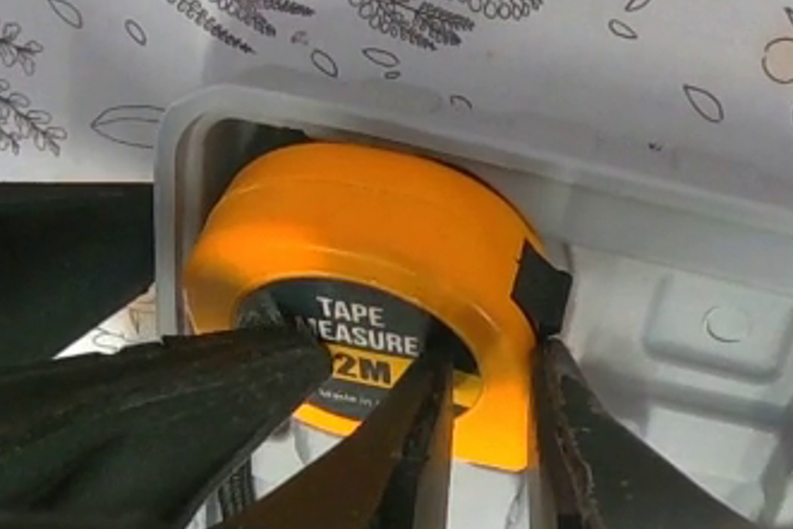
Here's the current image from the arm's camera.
In this wrist-cam shot, is the tool case @ [751, 324] right of the fingers? Answer yes or no. yes
Align with the tape measure @ [389, 252]: left or right? left
How much further along its pointing direction must the tool tip go to reach the level of the tool case @ [751, 324]? [millimeters] 10 mm
depth from camera for the tape measure @ [389, 252]
[millimeters] 134 mm
